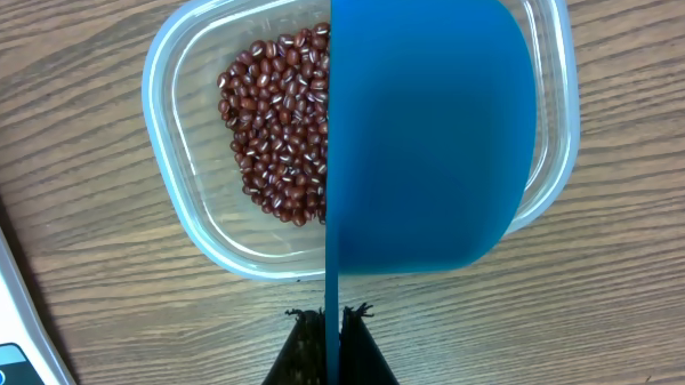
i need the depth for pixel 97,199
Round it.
Around 9 in.
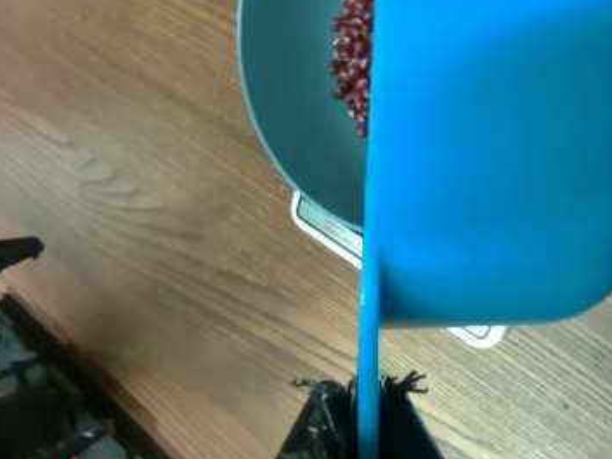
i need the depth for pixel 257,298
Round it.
Around 16 in.
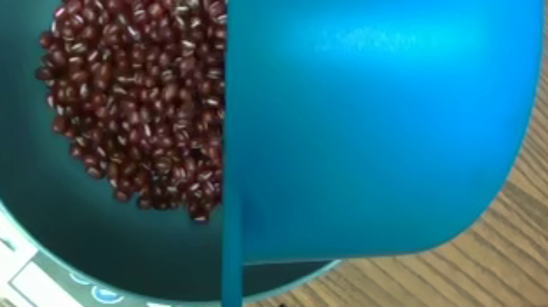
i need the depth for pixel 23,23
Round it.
Around 8 in.
